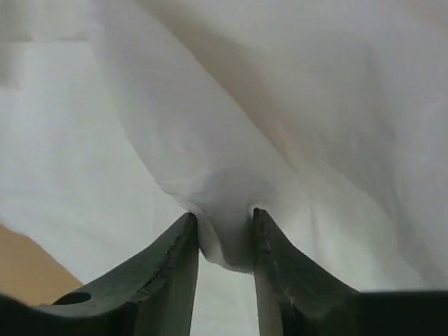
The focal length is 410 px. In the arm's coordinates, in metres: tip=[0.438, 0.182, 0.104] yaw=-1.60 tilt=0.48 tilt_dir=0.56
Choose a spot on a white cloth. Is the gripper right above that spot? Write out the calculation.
White cloth: at (116, 72)
Spot straight below the gripper: (225, 219)
Gap right in the picture ≈ -0.050 m
Gap up in the picture ≈ 0.046 m
Picture right, in the arm's axes = (cos(yaw), sin(yaw)) = (cos(-1.60), sin(-1.60)) = (-0.029, -1.000)
Picture up, in the arm's axes = (-sin(yaw), cos(yaw)) = (1.000, -0.029)
Move = gap right * picture right + gap up * picture up = -0.050 * (-0.029, -1.000) + 0.046 * (1.000, -0.029) = (0.047, 0.049) m
New position = tip + move = (0.438, 0.182) + (0.047, 0.049) = (0.485, 0.231) m
Length of the move = sqrt(0.047^2 + 0.049^2) = 0.068 m
Lined up (within 0.02 m)? 0.068 >= 0.02, so no
